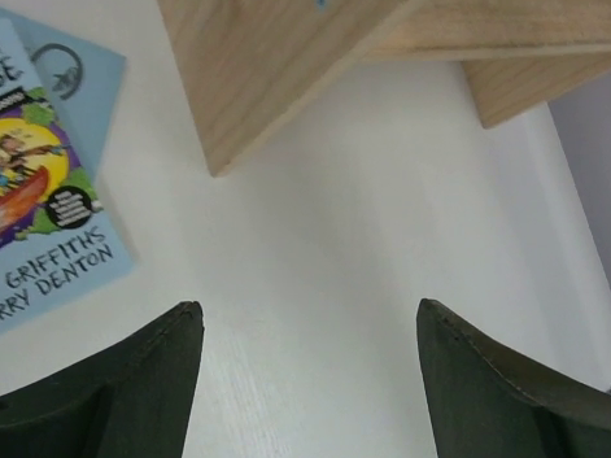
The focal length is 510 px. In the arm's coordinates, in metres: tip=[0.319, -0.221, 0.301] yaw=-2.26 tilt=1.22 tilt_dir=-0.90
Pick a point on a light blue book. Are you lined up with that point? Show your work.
Light blue book: at (0, 234)
Where the gripper would land if it went straight down: (127, 366)
Offset right in the image: about -0.098 m
Offset up in the image: about 0.081 m
Image right, in the arm's axes = (cos(yaw), sin(yaw)) = (cos(-2.26), sin(-2.26)) = (-0.636, -0.772)
Image up, in the arm's axes = (-sin(yaw), cos(yaw)) = (0.772, -0.636)
Move = offset right * image right + offset up * image up = -0.098 * (-0.636, -0.772) + 0.081 * (0.772, -0.636) = (0.125, 0.024) m
New position = tip + move = (0.319, -0.221) + (0.125, 0.024) = (0.444, -0.197) m
Length of the move = sqrt(0.125^2 + 0.024^2) = 0.127 m
Lined up (within 0.02 m)? 0.127 >= 0.02, so no
